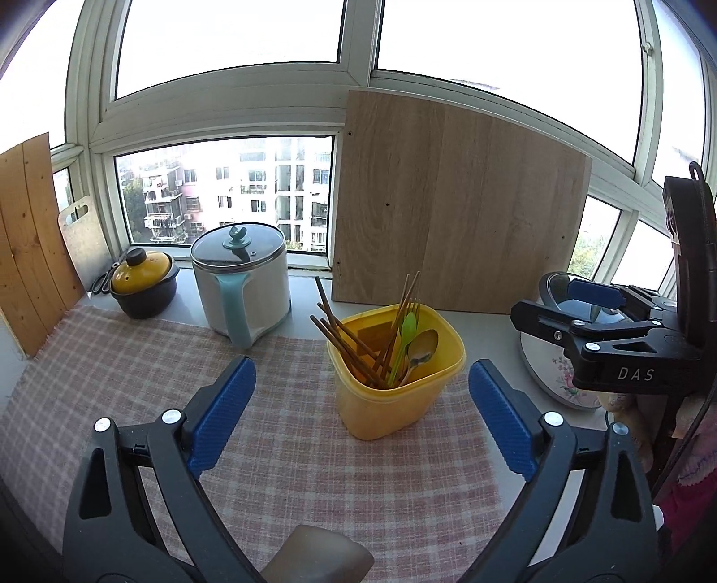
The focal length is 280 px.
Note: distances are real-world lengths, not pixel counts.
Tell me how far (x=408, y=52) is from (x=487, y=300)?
569 mm

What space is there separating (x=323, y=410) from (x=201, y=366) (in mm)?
215

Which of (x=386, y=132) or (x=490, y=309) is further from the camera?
(x=490, y=309)

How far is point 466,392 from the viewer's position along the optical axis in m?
0.397

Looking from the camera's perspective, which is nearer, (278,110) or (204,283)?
(204,283)

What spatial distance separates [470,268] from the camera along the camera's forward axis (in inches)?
21.16

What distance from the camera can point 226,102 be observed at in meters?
0.409

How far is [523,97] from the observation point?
454 mm

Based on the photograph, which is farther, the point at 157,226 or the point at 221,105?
the point at 157,226

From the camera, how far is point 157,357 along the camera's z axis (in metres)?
0.379

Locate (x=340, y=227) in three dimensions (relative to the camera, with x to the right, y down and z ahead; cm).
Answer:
(-3.5, -10.4, 50.7)

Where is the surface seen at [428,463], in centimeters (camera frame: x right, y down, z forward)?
(9.1, 23.6, 30.0)

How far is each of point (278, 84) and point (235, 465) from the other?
0.613 m

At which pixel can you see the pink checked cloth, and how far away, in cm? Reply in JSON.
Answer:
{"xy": [157, 372], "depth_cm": 35.3}

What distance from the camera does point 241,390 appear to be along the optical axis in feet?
0.333

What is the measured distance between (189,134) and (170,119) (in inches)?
2.47

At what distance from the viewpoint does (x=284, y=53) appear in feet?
1.266

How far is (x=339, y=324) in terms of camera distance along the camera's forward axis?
0.299 meters
